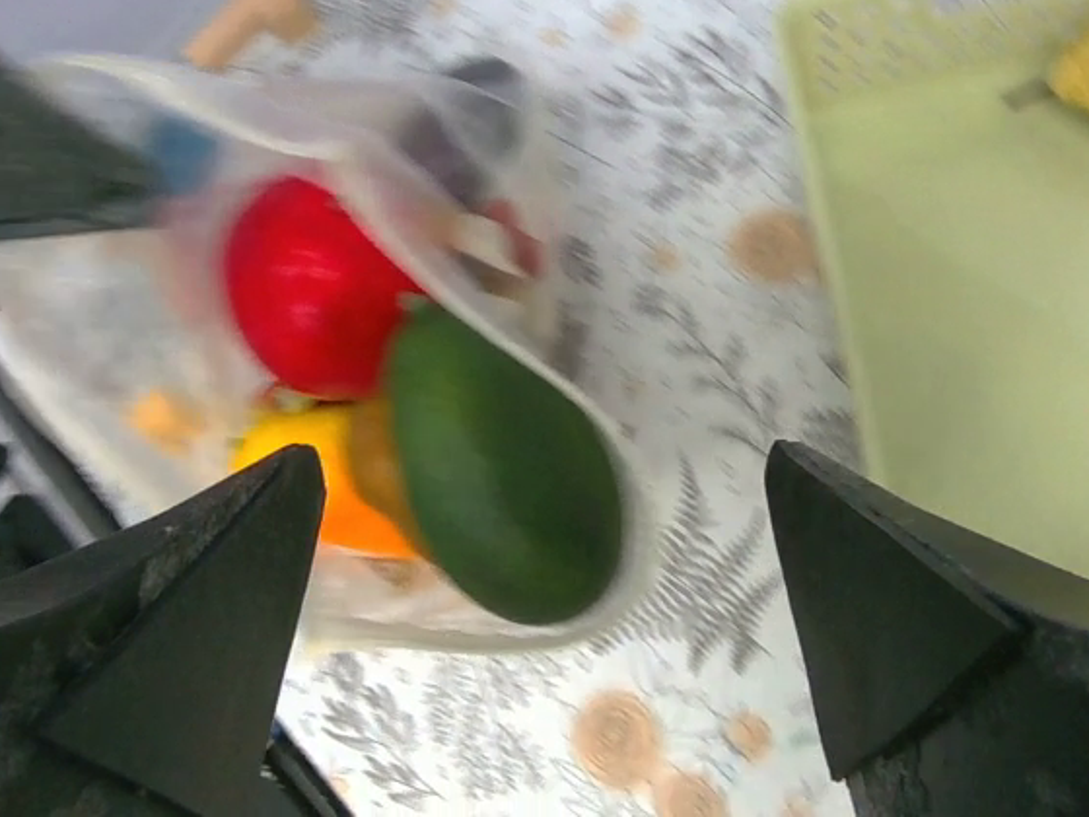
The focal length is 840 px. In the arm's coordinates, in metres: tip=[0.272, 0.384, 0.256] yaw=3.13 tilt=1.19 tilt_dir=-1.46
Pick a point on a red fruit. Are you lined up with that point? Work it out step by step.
Red fruit: pixel (312, 283)
Going straight down, the gripper lands at: (643, 518)
Gap right in the picture: about -0.085 m
Gap up in the picture: about 0.065 m
Picture right, in the arm's axes = (cos(yaw), sin(yaw)) = (cos(3.13), sin(3.13)) = (-1.000, 0.012)
Picture up, in the arm's axes = (-sin(yaw), cos(yaw)) = (-0.012, -1.000)
Move = gap right * picture right + gap up * picture up = -0.085 * (-1.000, 0.012) + 0.065 * (-0.012, -1.000) = (0.084, -0.066) m
New position = tip + move = (0.272, 0.384) + (0.084, -0.066) = (0.356, 0.318) m
Distance to move = sqrt(0.084^2 + (-0.066)^2) = 0.107 m
Lined up (within 0.02 m)? 0.107 >= 0.02, so no
